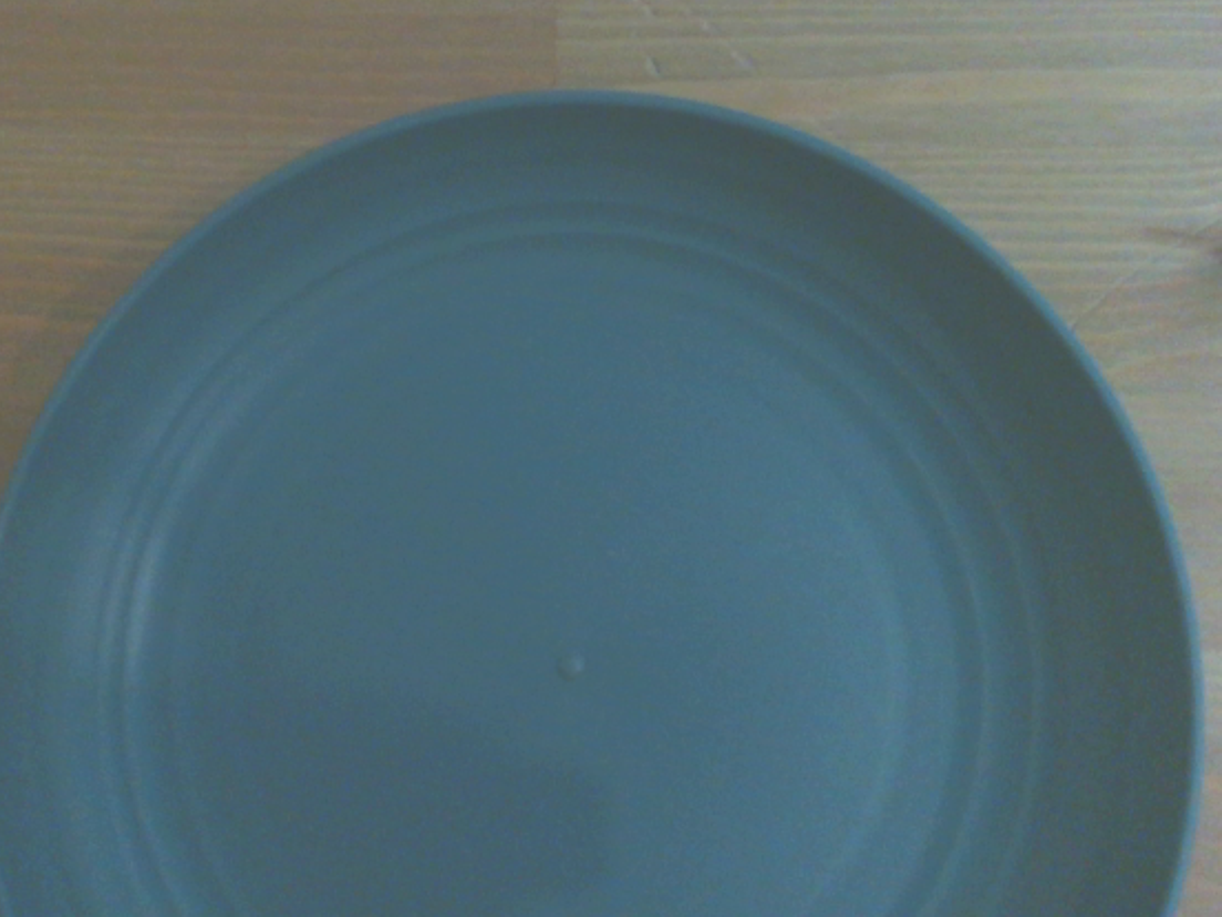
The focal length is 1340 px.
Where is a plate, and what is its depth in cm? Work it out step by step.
Position in the image: (581, 539)
Edges: (3, 506), (1163, 506)
Span in the image = 1163 - 3 = 1160 px
True span ~ 19.8 cm
Distance from the camera = focal length * true span / span in the image = 1340 * 19.8 / 1160 = 22.9 cm
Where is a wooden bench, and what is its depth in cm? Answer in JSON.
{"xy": [138, 52], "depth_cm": 27.1}
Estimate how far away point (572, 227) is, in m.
0.251
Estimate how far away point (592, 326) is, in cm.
25.1
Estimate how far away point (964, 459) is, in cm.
24.5
